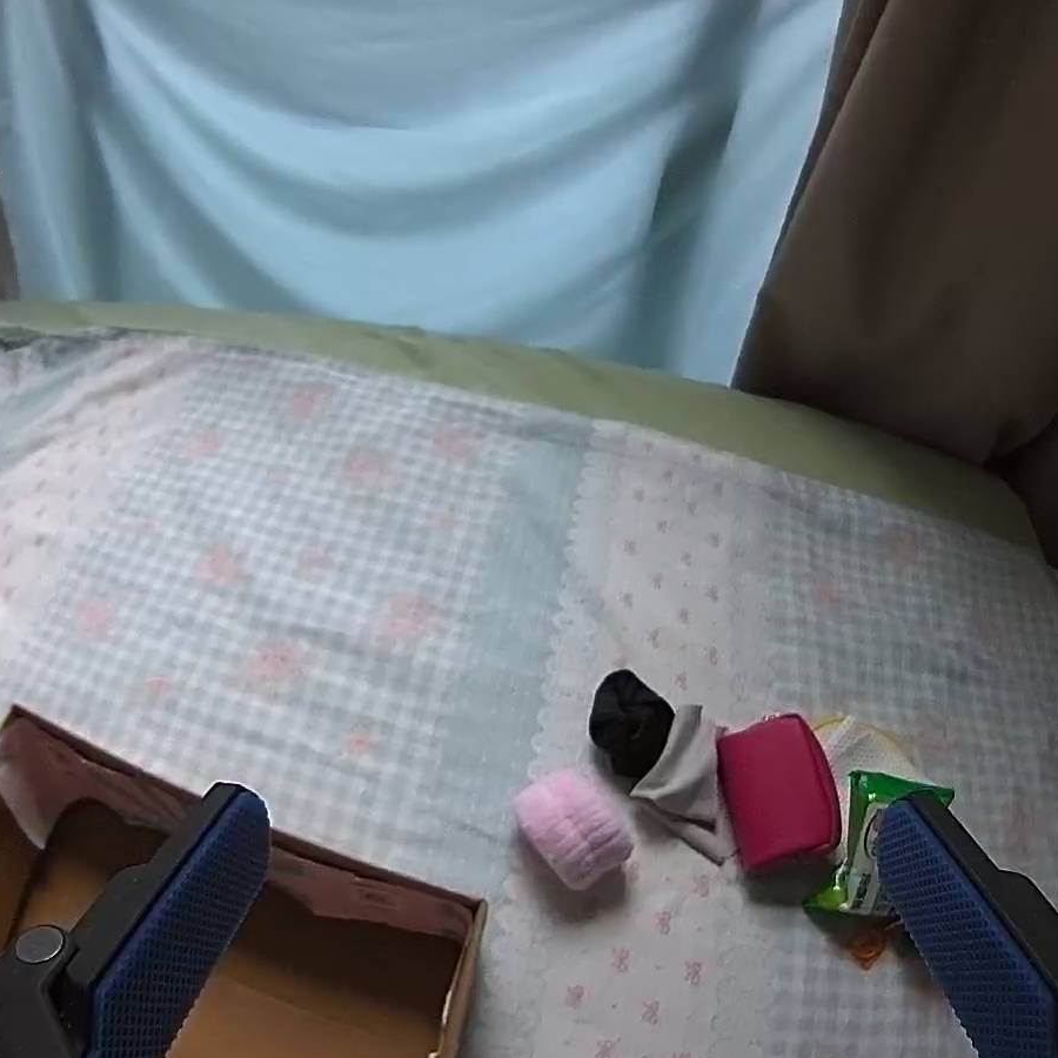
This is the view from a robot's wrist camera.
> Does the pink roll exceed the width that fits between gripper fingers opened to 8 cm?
No
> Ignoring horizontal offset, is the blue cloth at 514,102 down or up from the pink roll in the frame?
up
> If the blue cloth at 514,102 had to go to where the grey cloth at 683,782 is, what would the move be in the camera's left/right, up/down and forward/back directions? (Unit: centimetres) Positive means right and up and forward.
+15.1, -73.8, -29.2
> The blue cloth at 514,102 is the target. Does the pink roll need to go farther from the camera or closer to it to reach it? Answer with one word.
farther
